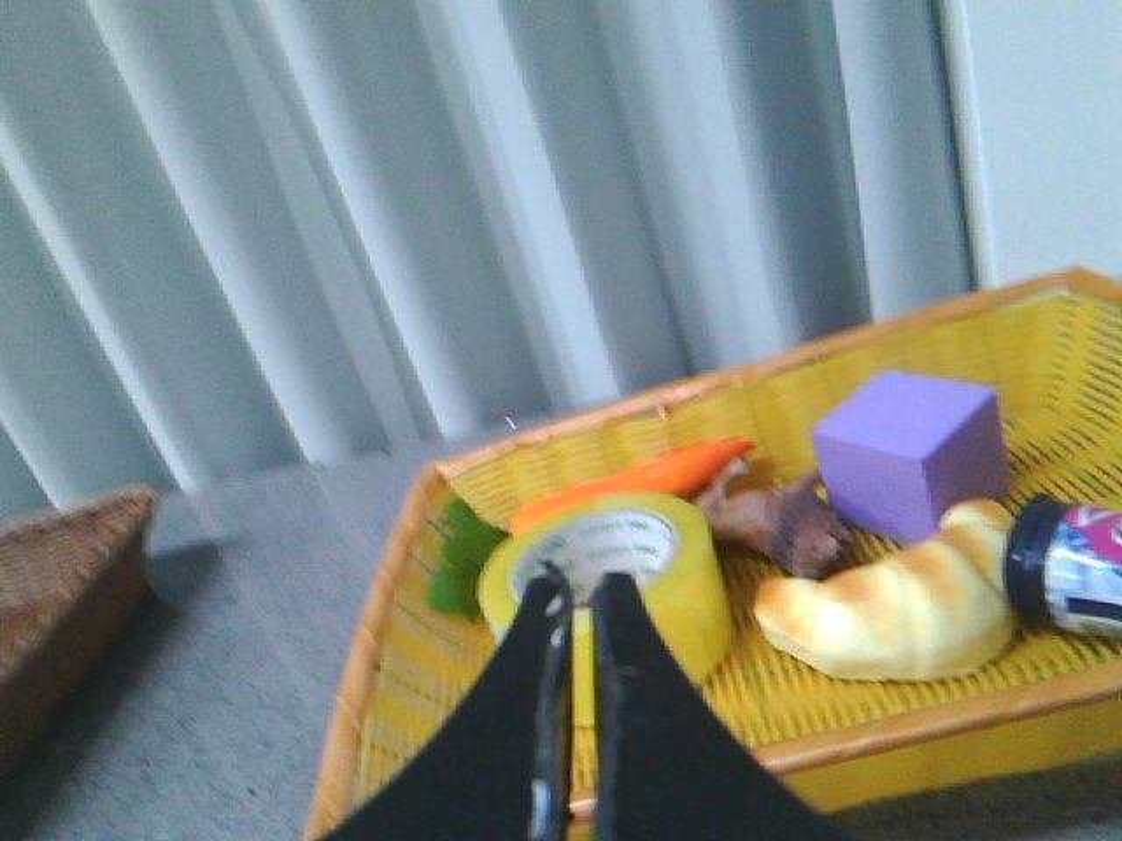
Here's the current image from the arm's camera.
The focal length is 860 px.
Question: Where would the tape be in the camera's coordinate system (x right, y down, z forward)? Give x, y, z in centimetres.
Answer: (4.0, 6.5, 42.1)

